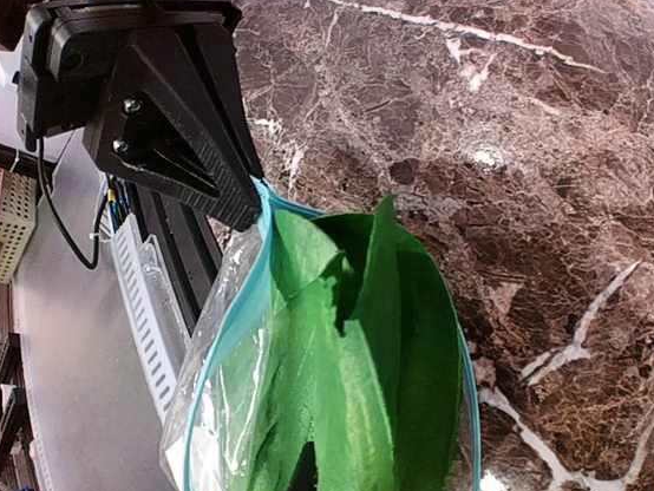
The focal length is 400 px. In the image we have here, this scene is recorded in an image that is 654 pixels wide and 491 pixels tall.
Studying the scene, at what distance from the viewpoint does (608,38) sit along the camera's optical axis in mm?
157

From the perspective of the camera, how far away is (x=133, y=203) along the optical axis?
0.38 meters

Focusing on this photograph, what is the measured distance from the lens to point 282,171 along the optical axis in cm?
26.3

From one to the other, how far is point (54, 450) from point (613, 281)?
0.61m

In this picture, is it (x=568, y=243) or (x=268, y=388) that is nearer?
(x=268, y=388)

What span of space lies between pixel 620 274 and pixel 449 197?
0.296ft

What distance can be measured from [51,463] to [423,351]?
22.41 inches

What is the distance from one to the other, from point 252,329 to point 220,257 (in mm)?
166

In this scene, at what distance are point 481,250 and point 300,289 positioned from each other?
103mm

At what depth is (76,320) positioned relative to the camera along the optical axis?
0.41 metres

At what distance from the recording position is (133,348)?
31.9 centimetres

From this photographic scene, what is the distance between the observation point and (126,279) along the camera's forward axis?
348 millimetres

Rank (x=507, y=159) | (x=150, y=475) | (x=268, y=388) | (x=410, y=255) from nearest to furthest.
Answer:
(x=268, y=388) → (x=410, y=255) → (x=507, y=159) → (x=150, y=475)

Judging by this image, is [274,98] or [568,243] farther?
[274,98]

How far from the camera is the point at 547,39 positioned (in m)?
0.18

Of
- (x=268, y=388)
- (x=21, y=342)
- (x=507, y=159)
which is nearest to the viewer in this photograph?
(x=268, y=388)

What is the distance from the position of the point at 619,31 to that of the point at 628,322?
0.490ft

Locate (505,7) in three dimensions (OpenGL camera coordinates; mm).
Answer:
(105, 141, -195)

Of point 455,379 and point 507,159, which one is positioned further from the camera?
point 507,159

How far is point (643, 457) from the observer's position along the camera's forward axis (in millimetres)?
114

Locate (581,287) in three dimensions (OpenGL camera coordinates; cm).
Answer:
(10.8, -1.7, -14.8)

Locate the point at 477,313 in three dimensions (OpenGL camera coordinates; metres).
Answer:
(0.068, -0.031, -0.173)

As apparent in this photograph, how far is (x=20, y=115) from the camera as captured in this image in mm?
124
